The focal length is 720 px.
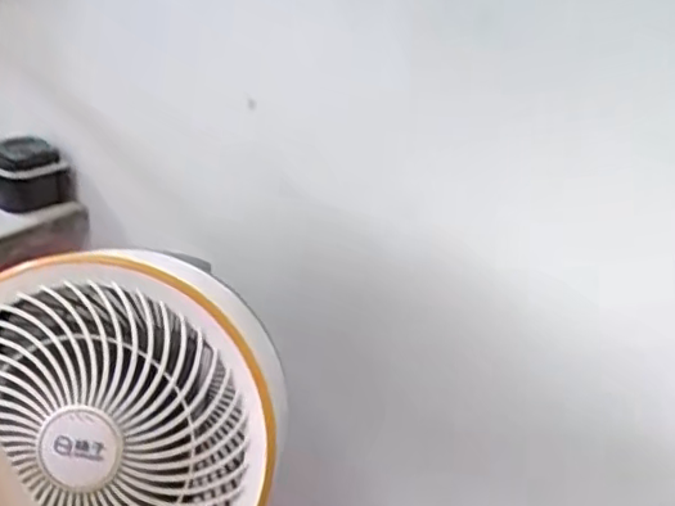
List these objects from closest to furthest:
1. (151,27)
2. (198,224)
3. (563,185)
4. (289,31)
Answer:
(289,31) → (563,185) → (151,27) → (198,224)

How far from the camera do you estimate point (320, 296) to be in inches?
23.85

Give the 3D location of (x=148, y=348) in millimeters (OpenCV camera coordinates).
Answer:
(-120, 61, 457)

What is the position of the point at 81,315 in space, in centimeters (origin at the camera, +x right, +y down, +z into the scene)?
(-16.4, 4.0, 45.9)

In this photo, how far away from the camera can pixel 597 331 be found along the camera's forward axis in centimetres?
50.6

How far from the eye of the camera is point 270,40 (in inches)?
13.25

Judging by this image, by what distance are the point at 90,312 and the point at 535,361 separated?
0.32 meters

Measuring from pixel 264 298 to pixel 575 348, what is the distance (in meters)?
0.28

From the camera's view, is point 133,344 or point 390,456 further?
point 390,456

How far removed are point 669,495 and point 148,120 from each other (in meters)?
0.54

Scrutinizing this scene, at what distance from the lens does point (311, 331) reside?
0.65 m

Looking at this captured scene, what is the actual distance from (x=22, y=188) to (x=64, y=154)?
5.5cm

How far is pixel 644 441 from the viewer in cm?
58.6

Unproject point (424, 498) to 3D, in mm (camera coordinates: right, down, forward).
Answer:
(85, 240, 700)

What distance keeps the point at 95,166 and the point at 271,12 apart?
1.580ft

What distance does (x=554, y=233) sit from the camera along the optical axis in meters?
0.40

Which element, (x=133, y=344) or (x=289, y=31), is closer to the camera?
(x=289, y=31)

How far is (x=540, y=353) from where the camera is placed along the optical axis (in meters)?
0.54

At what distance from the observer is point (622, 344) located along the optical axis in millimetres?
514

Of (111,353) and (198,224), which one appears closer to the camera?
(111,353)

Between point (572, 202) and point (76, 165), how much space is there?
1.832 ft

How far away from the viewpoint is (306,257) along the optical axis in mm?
570

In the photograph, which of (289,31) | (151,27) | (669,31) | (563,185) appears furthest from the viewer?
(151,27)
